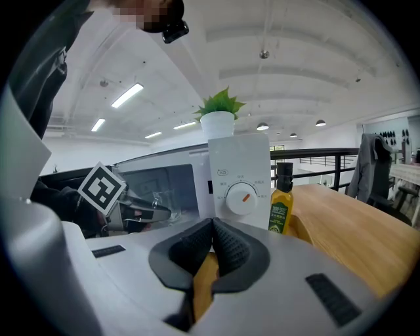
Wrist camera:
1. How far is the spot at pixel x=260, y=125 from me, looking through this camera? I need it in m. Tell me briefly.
I'd estimate 3.88 m.
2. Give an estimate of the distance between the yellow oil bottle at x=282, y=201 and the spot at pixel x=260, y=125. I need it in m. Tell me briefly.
About 4.64 m, straight-line.
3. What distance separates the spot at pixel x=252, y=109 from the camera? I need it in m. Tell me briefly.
The camera is 4.56 m from the spot at pixel x=252, y=109.
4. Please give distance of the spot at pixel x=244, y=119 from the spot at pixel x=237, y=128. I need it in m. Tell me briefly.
1.05 m or so.
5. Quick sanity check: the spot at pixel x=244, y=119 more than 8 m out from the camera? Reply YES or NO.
NO
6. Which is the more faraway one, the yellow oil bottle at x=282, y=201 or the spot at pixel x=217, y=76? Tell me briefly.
The spot at pixel x=217, y=76 is farther.
